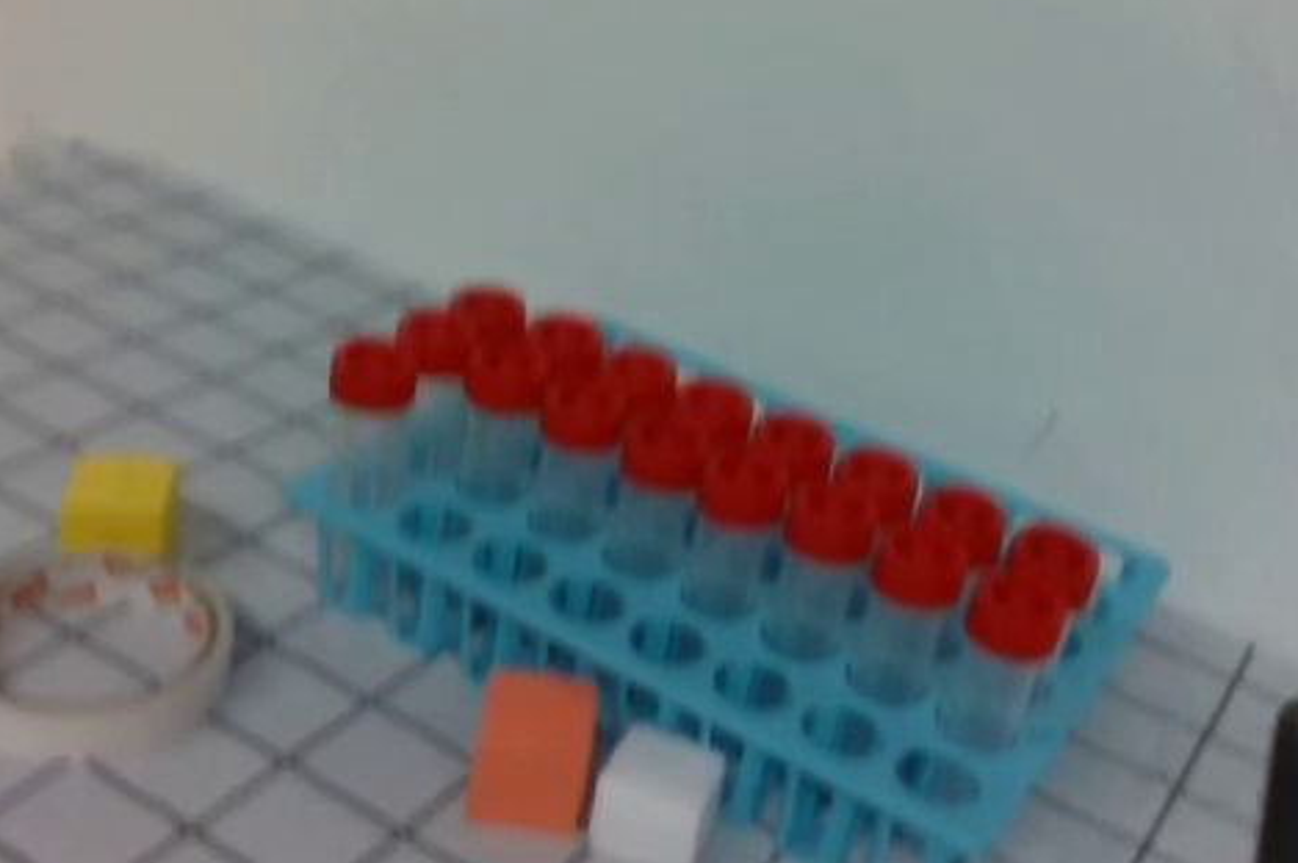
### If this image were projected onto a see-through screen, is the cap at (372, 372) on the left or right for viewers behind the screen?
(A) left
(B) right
B

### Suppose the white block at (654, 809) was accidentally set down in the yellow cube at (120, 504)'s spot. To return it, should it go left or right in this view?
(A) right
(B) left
A

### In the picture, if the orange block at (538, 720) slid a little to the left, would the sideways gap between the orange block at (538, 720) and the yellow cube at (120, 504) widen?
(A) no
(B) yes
A

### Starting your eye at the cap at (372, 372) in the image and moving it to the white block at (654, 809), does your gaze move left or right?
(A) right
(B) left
A

